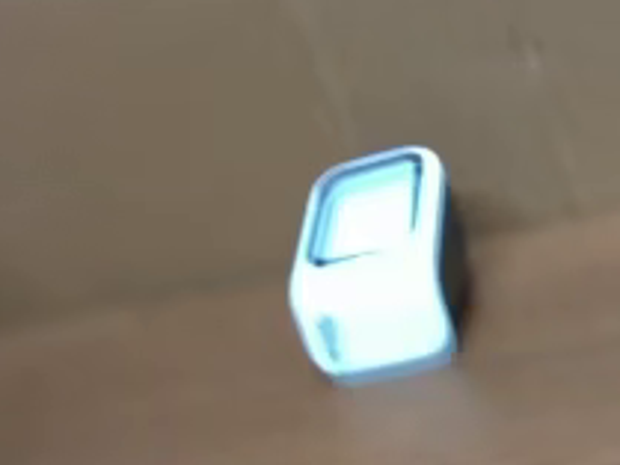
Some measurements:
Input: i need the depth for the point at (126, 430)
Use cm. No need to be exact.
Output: About 63 centimeters
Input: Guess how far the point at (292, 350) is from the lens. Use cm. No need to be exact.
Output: About 64 centimeters
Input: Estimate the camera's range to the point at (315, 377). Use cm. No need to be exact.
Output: About 59 centimeters
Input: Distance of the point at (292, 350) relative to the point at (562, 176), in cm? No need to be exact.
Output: About 21 centimeters
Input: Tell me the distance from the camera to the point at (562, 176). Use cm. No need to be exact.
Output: About 63 centimeters
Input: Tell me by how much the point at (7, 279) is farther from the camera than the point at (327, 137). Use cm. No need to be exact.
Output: About 21 centimeters
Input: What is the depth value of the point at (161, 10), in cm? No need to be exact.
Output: About 71 centimeters
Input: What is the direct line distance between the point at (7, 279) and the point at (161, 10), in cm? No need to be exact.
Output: About 32 centimeters
